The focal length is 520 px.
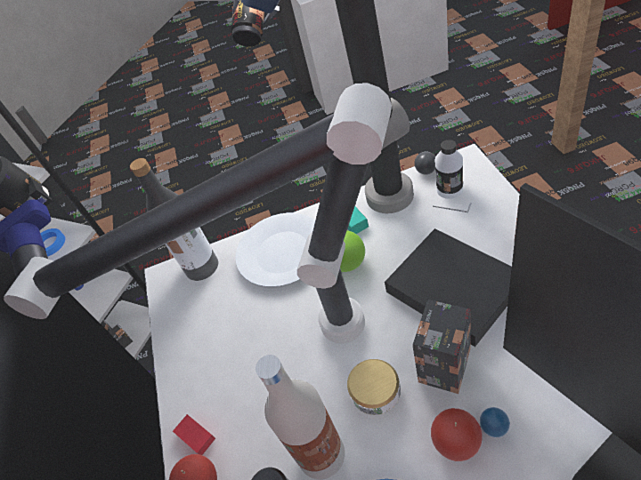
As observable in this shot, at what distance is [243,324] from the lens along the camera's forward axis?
1.017 metres

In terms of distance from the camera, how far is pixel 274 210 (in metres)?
2.489

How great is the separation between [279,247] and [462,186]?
0.411 meters

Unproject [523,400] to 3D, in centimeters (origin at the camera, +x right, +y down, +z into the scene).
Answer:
(31.6, 24.9, 81.7)

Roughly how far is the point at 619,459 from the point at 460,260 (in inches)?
15.24

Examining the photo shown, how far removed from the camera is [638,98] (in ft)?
8.094

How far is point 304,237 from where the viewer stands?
3.693ft

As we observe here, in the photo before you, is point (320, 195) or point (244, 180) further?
point (320, 195)

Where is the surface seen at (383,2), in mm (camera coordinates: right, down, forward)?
(305, -1157, 2532)

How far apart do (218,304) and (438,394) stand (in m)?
0.466

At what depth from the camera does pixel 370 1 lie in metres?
0.820

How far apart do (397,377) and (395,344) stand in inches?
3.31

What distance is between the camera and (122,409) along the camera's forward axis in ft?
3.969

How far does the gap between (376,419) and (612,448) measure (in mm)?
337

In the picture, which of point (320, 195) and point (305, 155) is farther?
point (320, 195)

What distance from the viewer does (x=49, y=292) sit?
2.427 ft

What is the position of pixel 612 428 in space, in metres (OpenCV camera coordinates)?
(0.382, 0.247, 0.688)

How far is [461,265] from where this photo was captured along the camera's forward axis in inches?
37.75

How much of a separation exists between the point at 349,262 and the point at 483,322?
26.7 cm

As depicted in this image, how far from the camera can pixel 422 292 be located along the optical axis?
3.082 feet
